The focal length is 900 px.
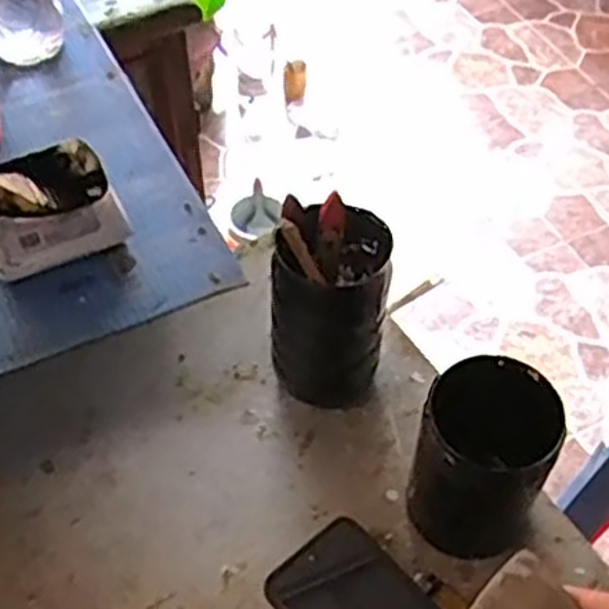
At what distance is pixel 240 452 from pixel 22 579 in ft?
0.575

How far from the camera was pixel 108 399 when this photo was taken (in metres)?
0.708

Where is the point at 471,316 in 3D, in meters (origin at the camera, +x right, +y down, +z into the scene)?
(0.331, 0.025, 1.782)

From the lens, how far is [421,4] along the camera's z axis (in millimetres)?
2451

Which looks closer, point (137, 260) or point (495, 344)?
point (137, 260)

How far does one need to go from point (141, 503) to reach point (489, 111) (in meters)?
1.776

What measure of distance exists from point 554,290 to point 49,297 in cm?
144.2

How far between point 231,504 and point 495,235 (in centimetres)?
141.3

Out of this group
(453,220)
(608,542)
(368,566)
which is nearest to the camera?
(368,566)

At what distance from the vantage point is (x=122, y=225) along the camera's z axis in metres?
0.616

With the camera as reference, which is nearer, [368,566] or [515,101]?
[368,566]

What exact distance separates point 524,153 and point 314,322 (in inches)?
64.52

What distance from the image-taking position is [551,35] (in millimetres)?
2409

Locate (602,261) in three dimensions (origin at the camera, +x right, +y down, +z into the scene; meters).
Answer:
(0.645, -0.093, 1.939)

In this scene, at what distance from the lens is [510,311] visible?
181.1 cm

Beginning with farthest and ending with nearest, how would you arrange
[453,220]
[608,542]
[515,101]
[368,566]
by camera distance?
[515,101] > [453,220] > [608,542] > [368,566]

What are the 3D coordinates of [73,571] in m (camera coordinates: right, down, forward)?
(-0.158, 0.183, 0.626)

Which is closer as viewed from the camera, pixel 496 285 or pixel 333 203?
pixel 333 203

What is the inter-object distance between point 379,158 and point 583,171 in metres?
0.473

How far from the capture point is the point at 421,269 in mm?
1877

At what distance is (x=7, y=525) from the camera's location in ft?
2.111

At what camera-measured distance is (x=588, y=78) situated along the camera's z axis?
89.57 inches

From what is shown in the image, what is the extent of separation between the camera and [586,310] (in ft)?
6.020
